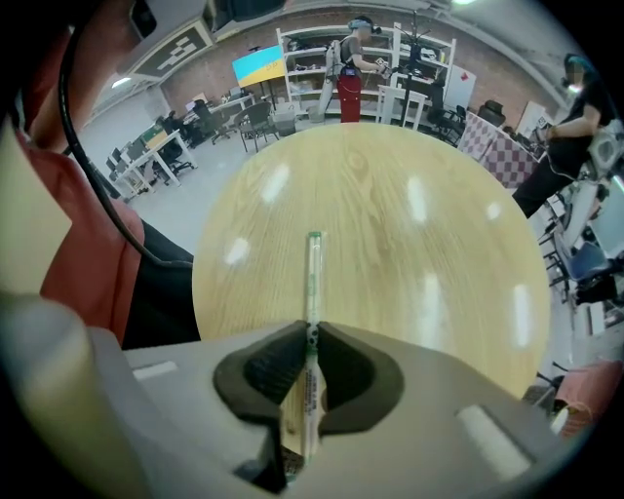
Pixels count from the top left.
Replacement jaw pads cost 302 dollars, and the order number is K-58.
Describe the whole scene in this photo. A wide, fisheye view looks past a gripper's dark jaws at a thin, wrapped stick and a round table. Behind it is a busy indoor room with shelves, desks, chairs and a bright screen. A few people are around the room, including one standing near the shelves and one at the right.
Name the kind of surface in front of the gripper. It is a round tabletop with a light wood-grain finish.
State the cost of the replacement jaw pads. The replacement jaw pads cost 302 dollars.
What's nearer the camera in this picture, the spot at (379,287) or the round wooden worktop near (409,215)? The spot at (379,287), by the look of it.
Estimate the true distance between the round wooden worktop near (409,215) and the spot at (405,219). Somewhere around 11 millimetres.
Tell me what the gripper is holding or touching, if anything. The gripper's jaws are closed around a thin, wrapped stick with green markings.
